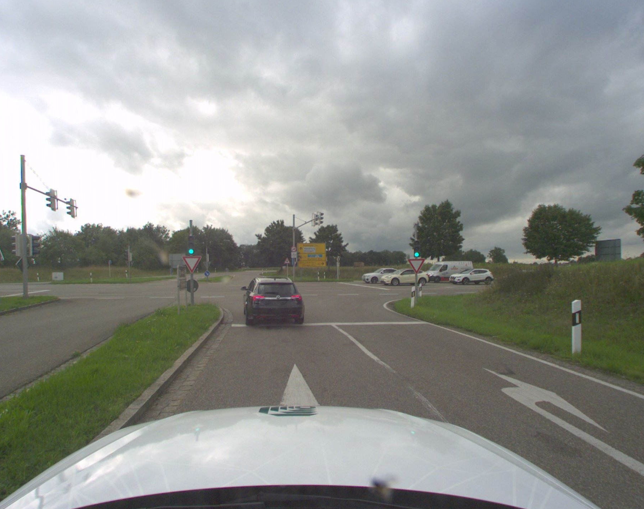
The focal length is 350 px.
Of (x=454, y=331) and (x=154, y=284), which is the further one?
(x=154, y=284)

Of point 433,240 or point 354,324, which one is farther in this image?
point 433,240

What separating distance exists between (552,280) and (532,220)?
51.2m

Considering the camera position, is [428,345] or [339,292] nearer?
[428,345]

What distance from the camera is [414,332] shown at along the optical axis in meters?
9.39

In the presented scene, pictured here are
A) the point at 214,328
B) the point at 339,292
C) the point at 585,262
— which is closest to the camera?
the point at 214,328

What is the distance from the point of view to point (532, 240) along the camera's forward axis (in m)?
57.9

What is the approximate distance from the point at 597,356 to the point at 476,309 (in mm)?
8293

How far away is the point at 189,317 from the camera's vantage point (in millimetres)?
9594

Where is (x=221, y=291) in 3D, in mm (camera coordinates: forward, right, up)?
(25223, -7685, -2728)

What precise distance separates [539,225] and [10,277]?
7401cm

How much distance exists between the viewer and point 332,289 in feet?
91.6

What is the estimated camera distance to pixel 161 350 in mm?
5941

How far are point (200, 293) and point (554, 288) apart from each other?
19.0 metres

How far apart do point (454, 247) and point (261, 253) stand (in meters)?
35.8

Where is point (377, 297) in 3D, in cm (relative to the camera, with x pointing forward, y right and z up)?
(2172, 328, -266)

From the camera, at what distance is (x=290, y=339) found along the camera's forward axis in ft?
26.7

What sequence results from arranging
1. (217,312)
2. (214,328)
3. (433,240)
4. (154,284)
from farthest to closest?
(433,240) > (154,284) > (217,312) > (214,328)

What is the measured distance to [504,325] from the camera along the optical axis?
36.9 ft

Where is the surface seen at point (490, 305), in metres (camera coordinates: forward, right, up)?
(14.84, 6.69, -2.05)

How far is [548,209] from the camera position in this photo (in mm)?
57786

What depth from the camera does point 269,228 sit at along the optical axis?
235 ft

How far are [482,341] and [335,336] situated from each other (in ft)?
10.9
